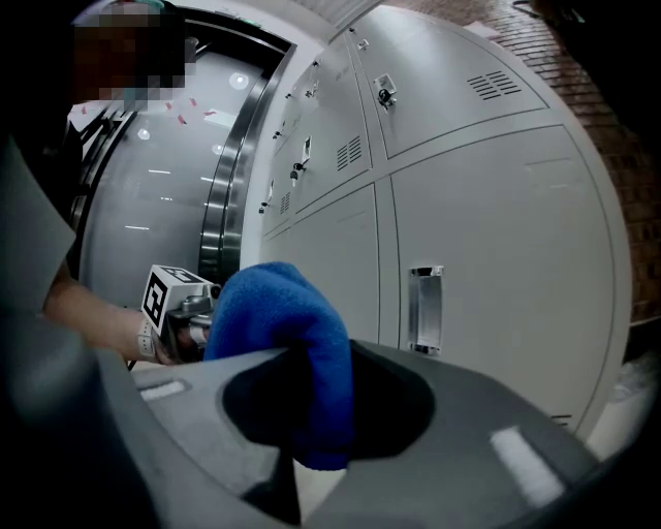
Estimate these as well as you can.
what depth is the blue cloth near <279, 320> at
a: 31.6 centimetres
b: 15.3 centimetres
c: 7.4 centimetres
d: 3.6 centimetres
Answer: c
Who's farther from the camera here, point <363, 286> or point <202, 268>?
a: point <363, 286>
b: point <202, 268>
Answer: b
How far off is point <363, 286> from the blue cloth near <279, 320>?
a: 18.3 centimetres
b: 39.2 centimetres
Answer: a
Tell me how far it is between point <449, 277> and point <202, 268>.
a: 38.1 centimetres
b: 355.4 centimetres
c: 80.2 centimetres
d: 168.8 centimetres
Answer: c
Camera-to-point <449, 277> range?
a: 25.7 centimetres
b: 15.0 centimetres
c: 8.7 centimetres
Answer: b
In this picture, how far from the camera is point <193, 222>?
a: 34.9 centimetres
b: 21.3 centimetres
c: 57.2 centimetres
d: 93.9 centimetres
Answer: c
